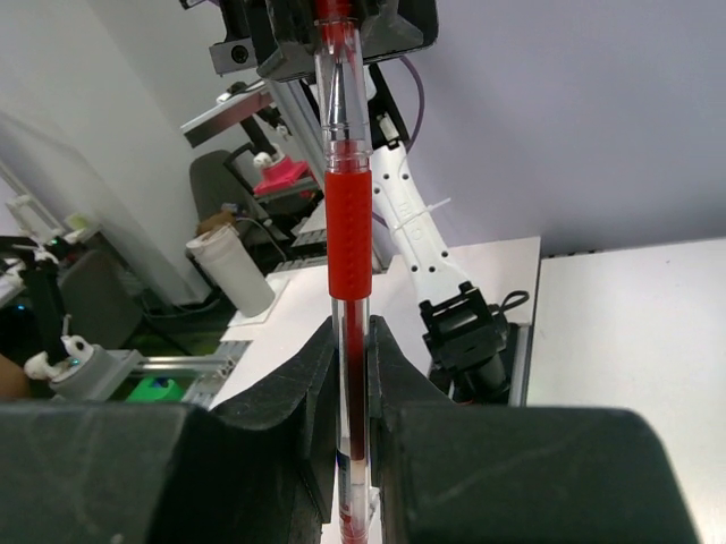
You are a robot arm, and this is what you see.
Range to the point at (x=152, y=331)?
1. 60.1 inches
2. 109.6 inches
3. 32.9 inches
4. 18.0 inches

2

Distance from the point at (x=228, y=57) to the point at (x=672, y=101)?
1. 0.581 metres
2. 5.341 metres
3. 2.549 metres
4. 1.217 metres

1

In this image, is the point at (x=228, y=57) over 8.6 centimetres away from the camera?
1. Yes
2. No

1

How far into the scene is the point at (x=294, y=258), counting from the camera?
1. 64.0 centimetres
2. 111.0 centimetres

2

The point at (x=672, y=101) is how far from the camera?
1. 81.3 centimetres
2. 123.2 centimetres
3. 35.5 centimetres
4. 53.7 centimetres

4

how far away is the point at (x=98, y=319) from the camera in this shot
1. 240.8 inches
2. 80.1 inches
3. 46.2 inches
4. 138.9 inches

2

